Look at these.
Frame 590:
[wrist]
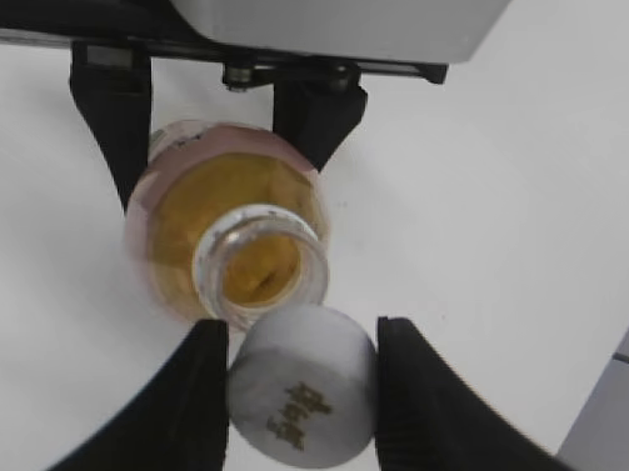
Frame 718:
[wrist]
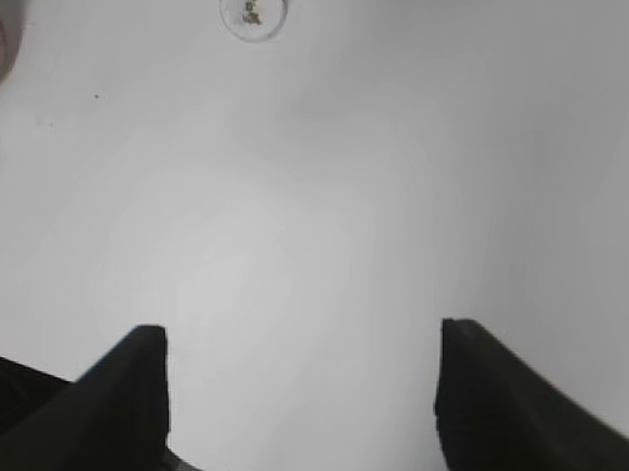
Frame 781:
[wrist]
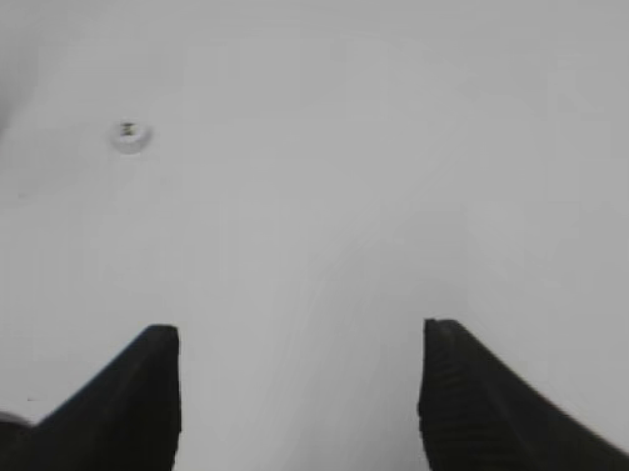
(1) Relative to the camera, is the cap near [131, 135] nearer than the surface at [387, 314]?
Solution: No
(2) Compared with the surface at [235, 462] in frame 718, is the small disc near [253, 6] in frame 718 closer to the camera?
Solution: Yes
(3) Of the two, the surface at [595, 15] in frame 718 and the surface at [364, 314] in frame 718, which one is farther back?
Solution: The surface at [364, 314] in frame 718
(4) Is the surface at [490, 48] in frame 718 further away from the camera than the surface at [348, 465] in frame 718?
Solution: No
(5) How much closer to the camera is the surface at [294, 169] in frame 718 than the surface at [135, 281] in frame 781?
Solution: 4.1 inches
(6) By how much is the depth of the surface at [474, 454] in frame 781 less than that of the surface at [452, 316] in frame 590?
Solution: 13.6 inches
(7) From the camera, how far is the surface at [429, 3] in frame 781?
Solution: 23.5 inches
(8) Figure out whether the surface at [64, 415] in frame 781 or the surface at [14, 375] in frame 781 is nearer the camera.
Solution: The surface at [64, 415] in frame 781
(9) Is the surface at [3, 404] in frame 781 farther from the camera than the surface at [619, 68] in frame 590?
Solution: No
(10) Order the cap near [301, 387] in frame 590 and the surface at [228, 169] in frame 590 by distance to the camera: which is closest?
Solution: The cap near [301, 387] in frame 590
